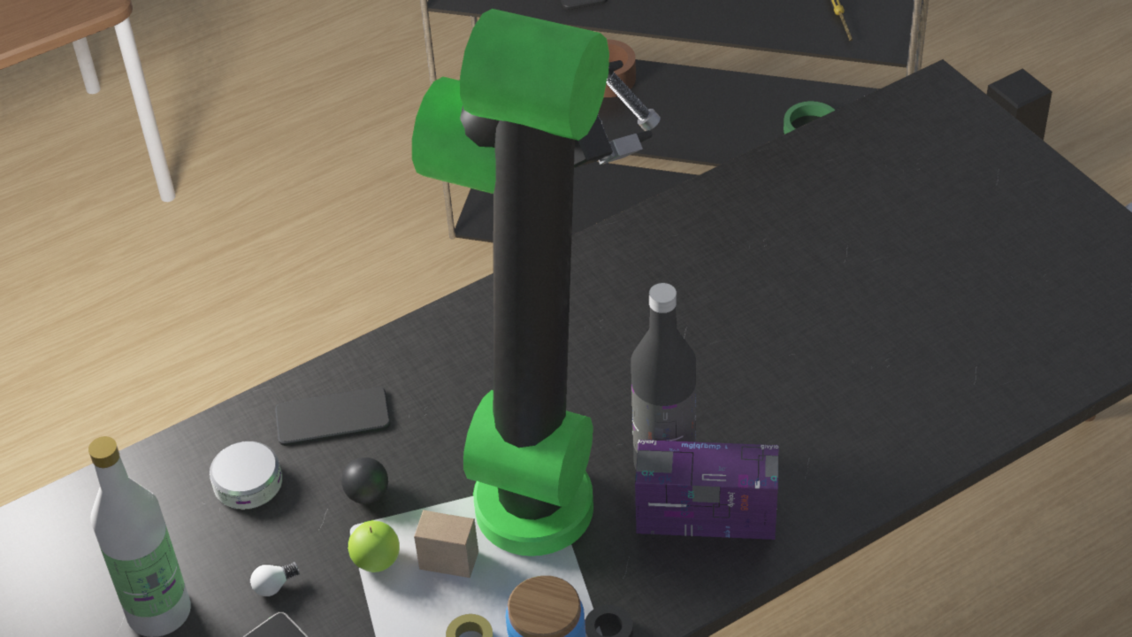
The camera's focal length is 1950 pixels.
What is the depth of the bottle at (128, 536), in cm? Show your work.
Real span ≈ 7.5 cm
Edge pixels: (99, 546), (166, 524)
Span in the image = √((166 - 99)² + (546 - 524)²) = 71 px
Depth = focal length × real span / span in the image = 1950 × 7.5 / 71 = 206.0 cm
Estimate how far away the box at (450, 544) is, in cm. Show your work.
Real span ≈ 7.7 cm
Edge pixels: (414, 538), (478, 549)
Span in the image = √((478 - 414)² + (549 - 538)²) = 65 px
Depth = focal length × real span / span in the image = 1950 × 7.7 / 65 = 231.0 cm
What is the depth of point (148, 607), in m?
2.222
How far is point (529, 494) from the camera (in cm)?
225.3
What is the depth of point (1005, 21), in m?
3.974
